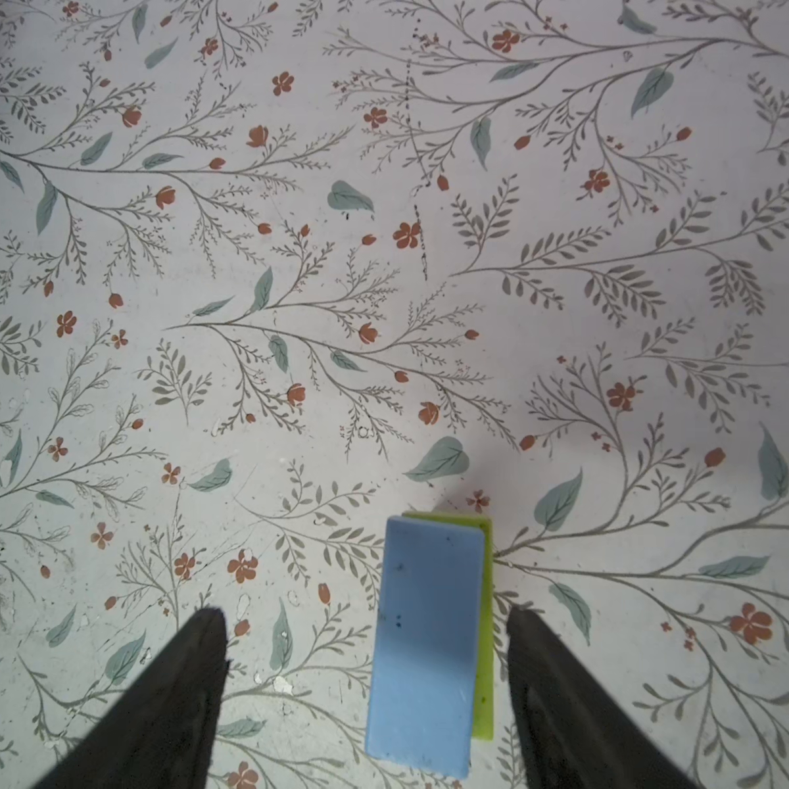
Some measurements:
Would you say the light blue block at (434, 554) is left or right of the gripper?
=> right
Where's the green block at (482, 702) relative to you, gripper frame, all three ways? (in inches) Roughly is fine. Number only. Positive means right and down and forward.
=> +1, +2, +1
Is the gripper going to be short of the light blue block at (434, 554) even after moving 2.9 inches in the direction it points? (Y/N)
=> N.
